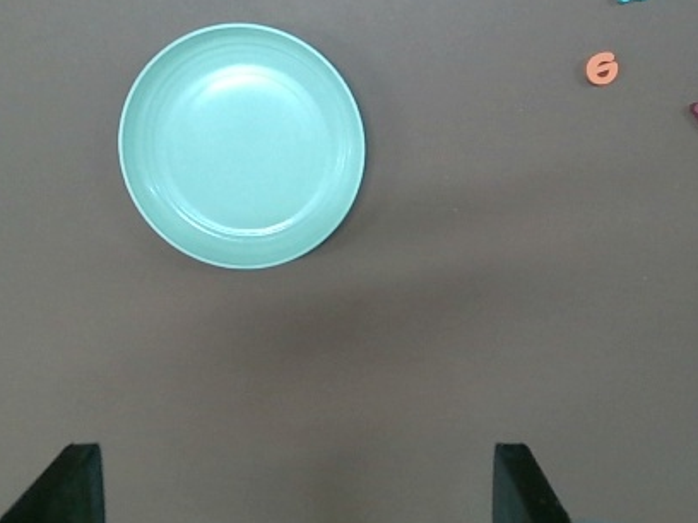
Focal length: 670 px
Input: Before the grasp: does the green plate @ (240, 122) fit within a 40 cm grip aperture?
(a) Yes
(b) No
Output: (a)
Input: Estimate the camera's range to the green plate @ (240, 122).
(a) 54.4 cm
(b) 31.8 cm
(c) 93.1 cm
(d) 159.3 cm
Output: (a)
